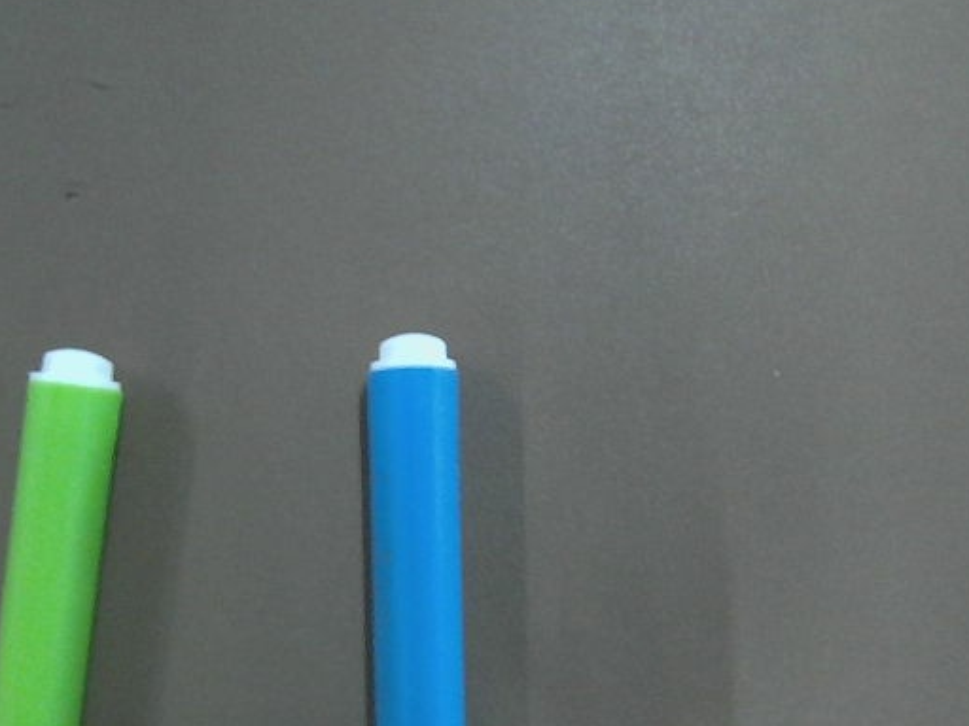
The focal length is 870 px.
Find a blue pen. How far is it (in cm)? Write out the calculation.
Location: (417, 619)
Opposite edges: (369, 609), (461, 607)
Apparent size = sqrt((461 - 369)^2 + (609 - 607)^2) = 92 px
True size ≈ 1.6 cm
Distance from the camera = focal length * true size / apparent size = 870 * 1.6 / 92 = 15.1 cm
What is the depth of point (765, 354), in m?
0.162
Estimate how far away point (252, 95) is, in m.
0.165
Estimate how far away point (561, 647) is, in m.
0.160
